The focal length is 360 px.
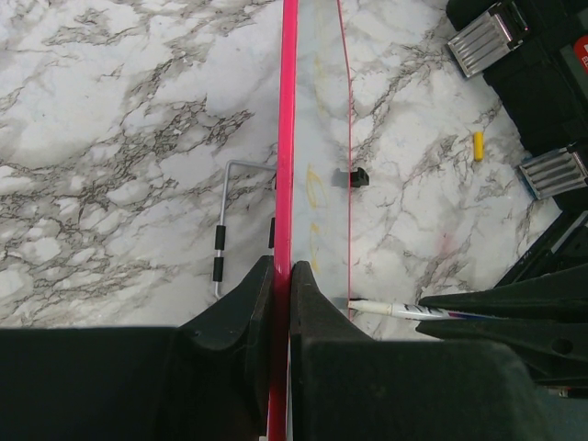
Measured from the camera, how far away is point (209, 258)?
0.383 meters

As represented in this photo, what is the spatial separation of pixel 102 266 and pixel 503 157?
571 mm

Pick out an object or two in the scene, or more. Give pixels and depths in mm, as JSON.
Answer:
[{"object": "marker", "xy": [404, 310], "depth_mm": 237}, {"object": "whiteboard", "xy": [288, 138], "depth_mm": 137}]

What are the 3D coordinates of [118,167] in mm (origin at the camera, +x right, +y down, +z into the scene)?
(-182, -58, 365)

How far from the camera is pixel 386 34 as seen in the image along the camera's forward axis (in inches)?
20.16

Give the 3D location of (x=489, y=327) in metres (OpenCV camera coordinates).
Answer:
(0.113, 0.060, 0.210)

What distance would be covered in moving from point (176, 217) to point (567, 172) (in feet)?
1.764

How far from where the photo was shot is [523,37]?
471mm

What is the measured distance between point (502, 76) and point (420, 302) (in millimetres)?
465

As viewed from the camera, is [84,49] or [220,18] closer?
[84,49]

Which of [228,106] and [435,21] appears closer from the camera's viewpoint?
[228,106]

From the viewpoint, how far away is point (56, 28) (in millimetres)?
365

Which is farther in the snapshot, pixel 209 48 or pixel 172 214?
pixel 209 48

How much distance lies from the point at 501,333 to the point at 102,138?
0.384m

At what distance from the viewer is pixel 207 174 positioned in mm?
395

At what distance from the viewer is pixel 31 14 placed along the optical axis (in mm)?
359

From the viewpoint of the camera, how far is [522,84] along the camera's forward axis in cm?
51.8

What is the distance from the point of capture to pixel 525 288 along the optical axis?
0.208 m
